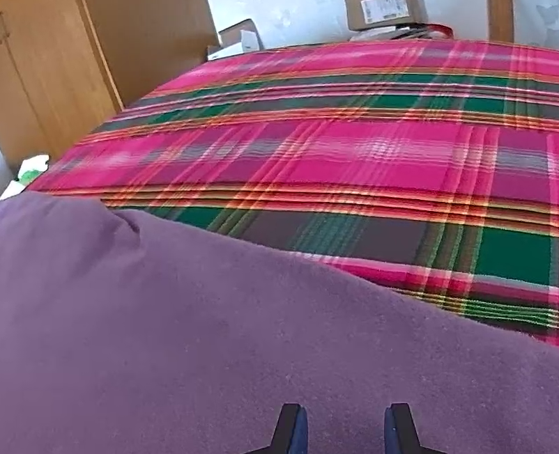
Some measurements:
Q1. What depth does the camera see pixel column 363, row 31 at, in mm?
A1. It's 1171 mm away.

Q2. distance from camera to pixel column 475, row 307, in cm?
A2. About 16.8 cm.

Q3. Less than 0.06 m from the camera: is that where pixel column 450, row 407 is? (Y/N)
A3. N

